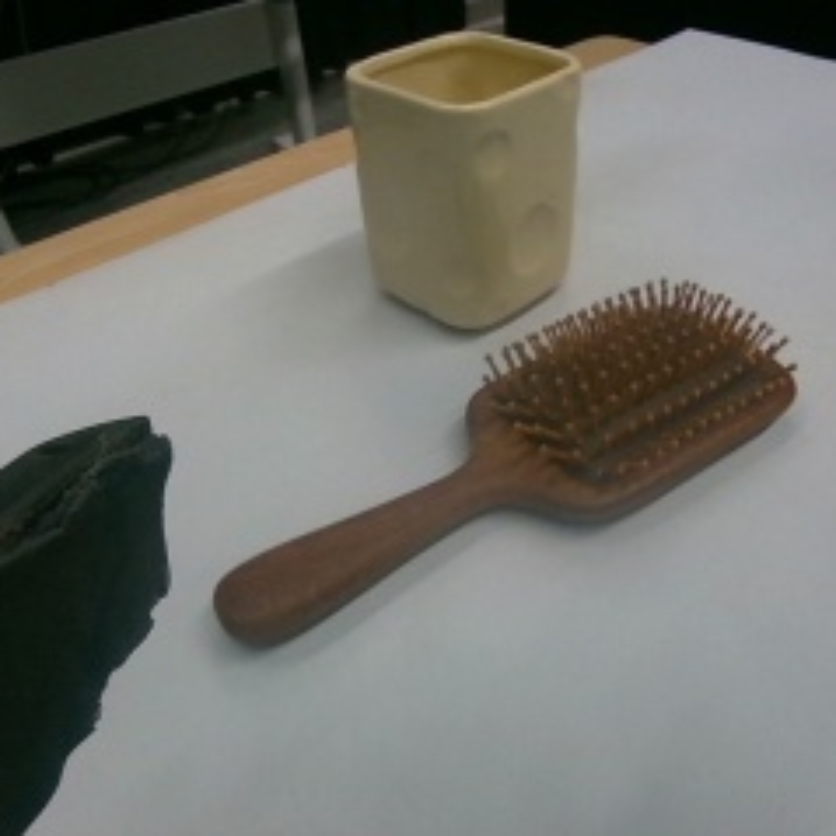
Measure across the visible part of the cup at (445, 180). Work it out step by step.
True size ≈ 9.9 cm
Opposite edges: (358, 180), (575, 180)
Apparent size = 575 - 358 = 217 px
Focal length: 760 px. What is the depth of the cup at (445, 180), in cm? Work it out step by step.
Distance = focal length · true size / apparent size = 760 · 9.9 / 217 = 34.7 cm
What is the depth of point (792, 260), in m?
0.407
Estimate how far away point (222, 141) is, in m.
2.061
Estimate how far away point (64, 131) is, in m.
1.642
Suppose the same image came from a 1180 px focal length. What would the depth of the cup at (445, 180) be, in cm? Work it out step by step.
Distance = focal length · true size / apparent size = 1180 · 9.9 / 217 = 53.8 cm
